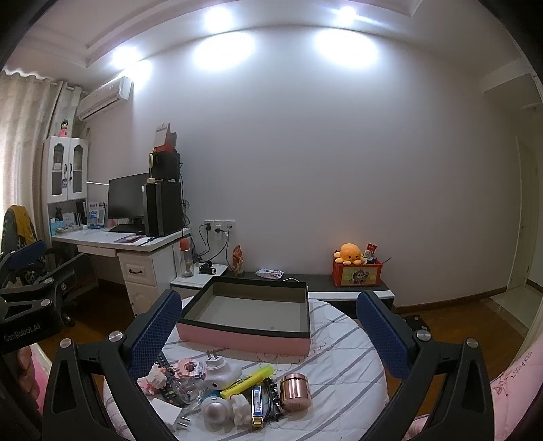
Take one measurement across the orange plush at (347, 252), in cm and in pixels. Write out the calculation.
Actual size ≈ 14.2 cm
Edge pixels: (347, 243), (348, 265)
Size in pixels = √((348 - 347)² + (265 - 243)²) = 22 px
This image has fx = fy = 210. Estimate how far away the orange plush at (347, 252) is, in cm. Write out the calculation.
Depth = focal length × actual size / size in pixels = 210 × 14.2 / 22 = 135.5 cm
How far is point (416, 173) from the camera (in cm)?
128.9
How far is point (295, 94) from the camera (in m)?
1.298
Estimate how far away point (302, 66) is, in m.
1.238
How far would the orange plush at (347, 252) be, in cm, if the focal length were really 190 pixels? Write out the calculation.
Depth = focal length × actual size / size in pixels = 190 × 14.2 / 22 = 122.6 cm
